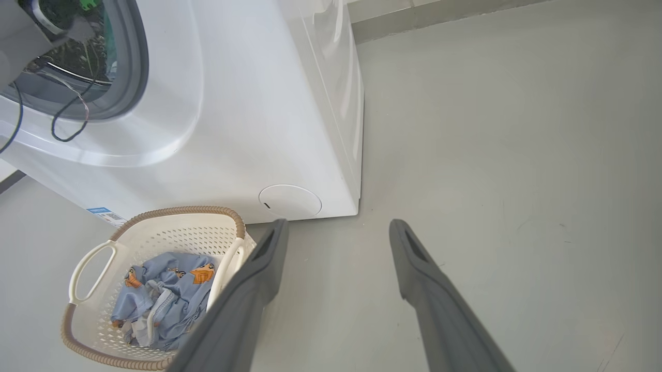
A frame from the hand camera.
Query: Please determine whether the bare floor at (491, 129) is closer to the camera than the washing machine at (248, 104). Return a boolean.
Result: false
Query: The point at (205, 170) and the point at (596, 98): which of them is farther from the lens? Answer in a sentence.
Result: The point at (596, 98) sits farther back.
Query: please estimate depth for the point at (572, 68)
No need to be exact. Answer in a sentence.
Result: The depth is 51 cm.
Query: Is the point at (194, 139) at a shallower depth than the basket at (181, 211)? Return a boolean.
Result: true
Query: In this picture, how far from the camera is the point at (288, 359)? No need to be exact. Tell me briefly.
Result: 35 cm.
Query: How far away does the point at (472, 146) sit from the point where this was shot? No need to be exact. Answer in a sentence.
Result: Its depth is about 47 cm.
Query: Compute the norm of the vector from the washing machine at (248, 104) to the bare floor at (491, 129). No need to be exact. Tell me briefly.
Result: Just about 45 cm.
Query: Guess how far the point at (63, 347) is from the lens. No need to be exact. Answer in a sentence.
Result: It's 49 cm away.
